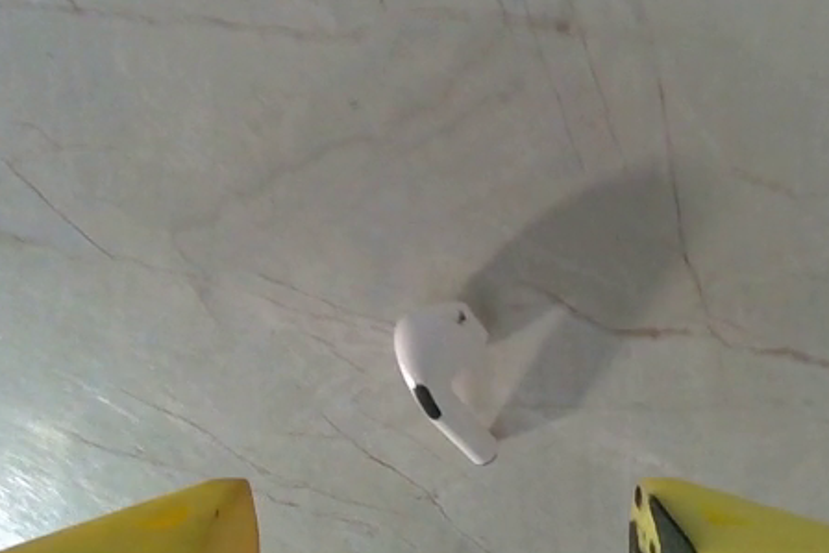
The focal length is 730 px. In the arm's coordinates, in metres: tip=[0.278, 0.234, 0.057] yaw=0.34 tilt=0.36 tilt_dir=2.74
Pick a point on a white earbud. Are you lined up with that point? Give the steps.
White earbud: at (441, 341)
Where the gripper would land: (506, 377)
Offset right in the picture ≈ -0.010 m
Offset up in the picture ≈ 0.010 m
Picture right, in the arm's axes = (cos(yaw), sin(yaw)) = (cos(0.34), sin(0.34)) = (0.943, 0.333)
Picture up, in the arm's axes = (-sin(yaw), cos(yaw)) = (-0.333, 0.943)
Move = offset right · picture right + offset up · picture up = -0.010 · (0.943, 0.333) + 0.010 · (-0.333, 0.943) = (-0.013, 0.006) m
Goal = tip + move = (0.278, 0.234) + (-0.013, 0.006) = (0.265, 0.240) m
Distance to move = √((-0.013)² + 0.006²) = 0.014 m
Lined up (within 0.02 m)? 0.014 < 0.02, so yes
